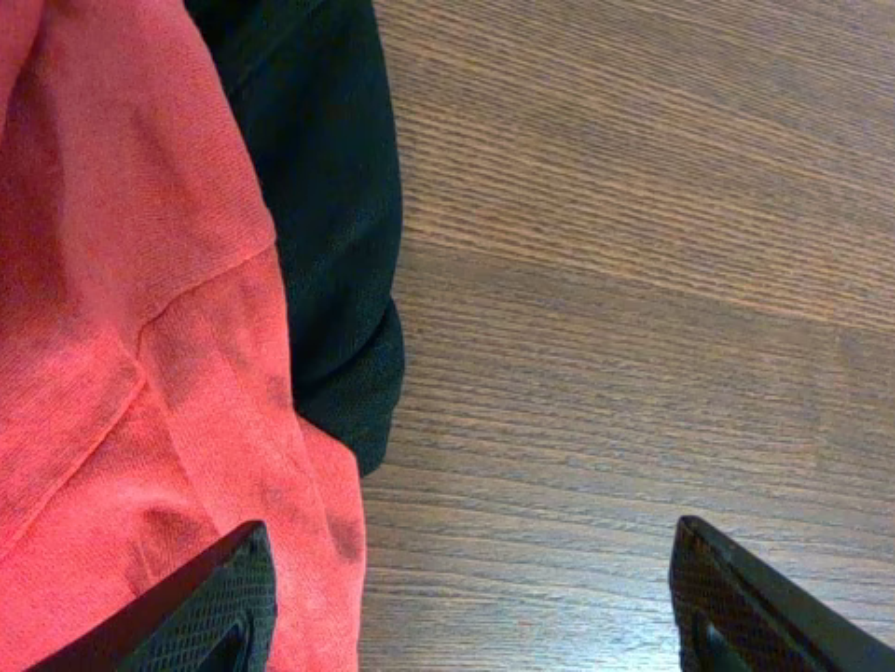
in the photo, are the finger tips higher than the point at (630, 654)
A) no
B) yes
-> B
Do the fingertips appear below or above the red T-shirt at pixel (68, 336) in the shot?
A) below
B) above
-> A
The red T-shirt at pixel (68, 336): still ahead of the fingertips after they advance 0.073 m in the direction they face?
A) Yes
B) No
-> B
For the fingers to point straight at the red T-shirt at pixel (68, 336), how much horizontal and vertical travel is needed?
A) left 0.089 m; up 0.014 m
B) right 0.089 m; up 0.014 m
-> A
